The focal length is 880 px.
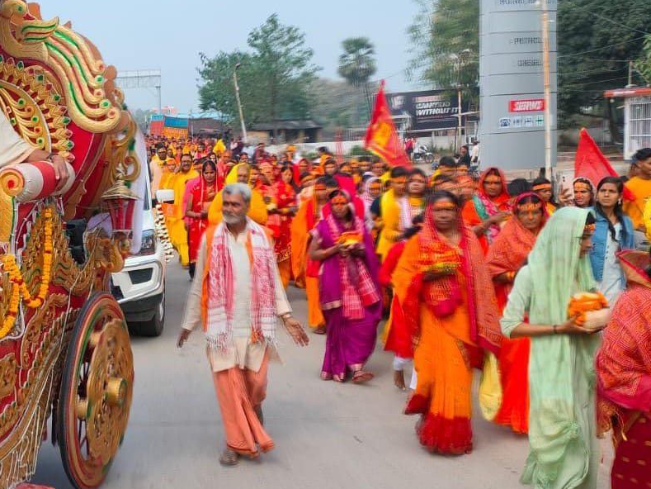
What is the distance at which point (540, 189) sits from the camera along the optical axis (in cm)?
818

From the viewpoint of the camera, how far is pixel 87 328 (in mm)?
5111

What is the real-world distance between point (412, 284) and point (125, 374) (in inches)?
79.9

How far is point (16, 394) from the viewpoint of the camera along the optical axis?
14.7 feet

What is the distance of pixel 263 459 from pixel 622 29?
35025 millimetres

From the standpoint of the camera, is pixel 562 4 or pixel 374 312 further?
pixel 562 4

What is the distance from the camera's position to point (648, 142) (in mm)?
32339

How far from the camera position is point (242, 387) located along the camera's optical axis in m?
5.97

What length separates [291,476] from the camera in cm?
575

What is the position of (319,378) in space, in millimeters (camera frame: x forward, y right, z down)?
(8390, -56, 1267)

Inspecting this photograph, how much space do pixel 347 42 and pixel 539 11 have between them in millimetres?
45707

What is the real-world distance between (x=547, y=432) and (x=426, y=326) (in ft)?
5.40

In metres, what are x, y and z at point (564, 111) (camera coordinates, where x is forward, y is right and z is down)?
(39.84, 10.69, -5.96)

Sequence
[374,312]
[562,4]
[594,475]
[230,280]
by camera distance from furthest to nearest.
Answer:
[562,4] > [374,312] > [230,280] > [594,475]

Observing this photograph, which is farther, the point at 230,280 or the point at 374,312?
the point at 374,312

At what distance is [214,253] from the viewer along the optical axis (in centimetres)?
596

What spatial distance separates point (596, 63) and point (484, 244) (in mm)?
32222

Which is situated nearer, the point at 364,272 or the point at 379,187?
the point at 364,272

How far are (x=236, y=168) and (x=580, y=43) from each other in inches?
1157

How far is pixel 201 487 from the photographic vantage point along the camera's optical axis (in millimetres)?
5518

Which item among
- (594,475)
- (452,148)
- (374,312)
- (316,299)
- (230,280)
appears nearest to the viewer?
(594,475)

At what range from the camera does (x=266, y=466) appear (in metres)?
5.97

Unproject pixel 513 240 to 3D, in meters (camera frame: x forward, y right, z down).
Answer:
(6.83, 1.44, -0.03)
